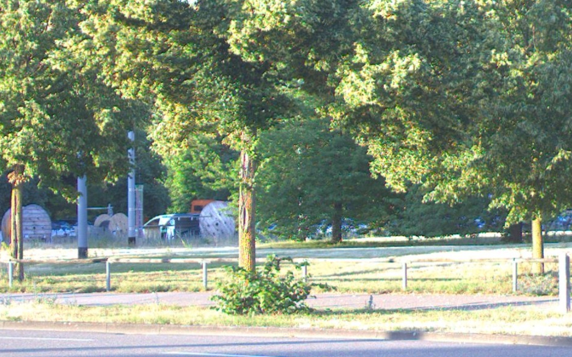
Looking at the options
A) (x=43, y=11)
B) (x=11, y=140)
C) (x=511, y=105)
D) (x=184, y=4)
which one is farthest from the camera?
(x=11, y=140)

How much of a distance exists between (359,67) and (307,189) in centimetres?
4692

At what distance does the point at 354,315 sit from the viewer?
32642mm

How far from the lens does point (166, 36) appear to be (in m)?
33.1

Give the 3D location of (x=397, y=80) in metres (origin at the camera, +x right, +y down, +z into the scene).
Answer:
(1.70, -1.49, 31.99)

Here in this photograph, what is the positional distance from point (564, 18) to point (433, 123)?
546 centimetres

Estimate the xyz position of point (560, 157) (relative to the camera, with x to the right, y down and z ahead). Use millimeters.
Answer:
(4988, -393, 37887)

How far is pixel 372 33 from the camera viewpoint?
3244 cm

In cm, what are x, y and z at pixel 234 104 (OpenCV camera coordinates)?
(-83, -119, 3369)

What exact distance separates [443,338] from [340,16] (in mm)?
6561

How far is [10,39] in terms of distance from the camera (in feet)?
145

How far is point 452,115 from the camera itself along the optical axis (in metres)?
33.4

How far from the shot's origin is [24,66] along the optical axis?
44140 millimetres

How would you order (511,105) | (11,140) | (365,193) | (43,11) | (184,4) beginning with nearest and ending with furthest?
(184,4) < (511,105) < (43,11) < (11,140) < (365,193)

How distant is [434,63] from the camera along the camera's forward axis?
31966 millimetres

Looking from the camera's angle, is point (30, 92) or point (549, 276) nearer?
point (549, 276)

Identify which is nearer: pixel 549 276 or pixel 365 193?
pixel 549 276

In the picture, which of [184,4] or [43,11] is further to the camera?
[43,11]

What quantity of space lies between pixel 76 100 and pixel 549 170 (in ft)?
40.0

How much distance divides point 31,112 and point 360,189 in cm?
3403

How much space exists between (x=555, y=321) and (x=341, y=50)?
5.71 m

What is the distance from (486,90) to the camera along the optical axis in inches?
1315

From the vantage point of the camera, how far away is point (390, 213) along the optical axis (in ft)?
257
